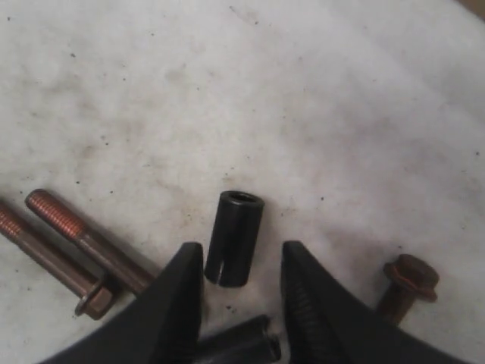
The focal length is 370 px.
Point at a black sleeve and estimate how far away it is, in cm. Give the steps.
Location: (235, 227)
Edges: (223, 286), (244, 192)
Size in pixels = sqrt((244 - 223)^2 + (286 - 192)^2) = 96 px
Actual size: about 3.7 cm
Depth = focal length * actual size / size in pixels = 370 * 3.7 / 96 = 14.3 cm
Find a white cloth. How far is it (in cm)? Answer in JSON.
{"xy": [341, 114], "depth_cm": 14.6}
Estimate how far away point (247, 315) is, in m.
0.159
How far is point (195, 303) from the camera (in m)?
0.100
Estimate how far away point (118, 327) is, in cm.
7.1
